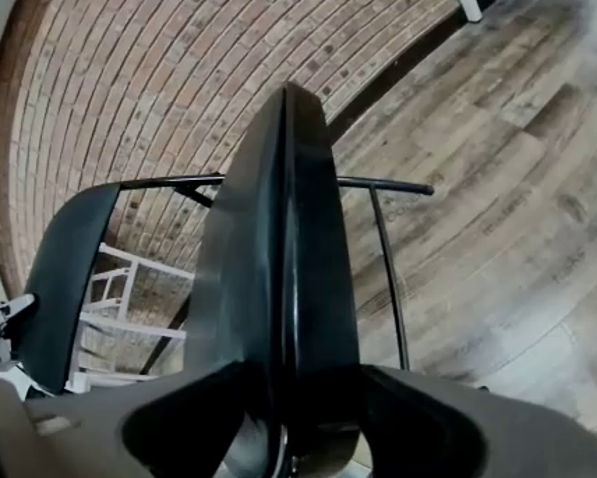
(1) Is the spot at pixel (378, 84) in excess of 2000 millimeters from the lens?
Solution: No.
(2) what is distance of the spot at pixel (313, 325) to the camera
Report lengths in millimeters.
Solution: Close to 78 millimeters.
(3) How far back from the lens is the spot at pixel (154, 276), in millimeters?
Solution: Estimated at 1130 millimeters.
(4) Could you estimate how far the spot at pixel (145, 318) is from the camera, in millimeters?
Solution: Estimated at 1347 millimeters.
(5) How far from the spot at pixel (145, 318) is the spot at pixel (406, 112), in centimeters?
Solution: 201.8 centimeters
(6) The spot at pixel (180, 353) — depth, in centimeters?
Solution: I'd say 138.0 centimeters.
